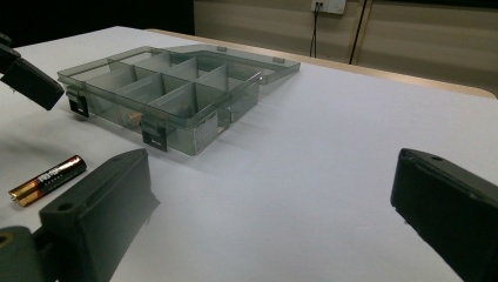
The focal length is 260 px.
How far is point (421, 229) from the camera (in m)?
0.081
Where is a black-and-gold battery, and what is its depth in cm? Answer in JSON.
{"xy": [44, 183], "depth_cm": 18.8}
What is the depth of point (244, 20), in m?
1.600
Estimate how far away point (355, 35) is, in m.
1.402
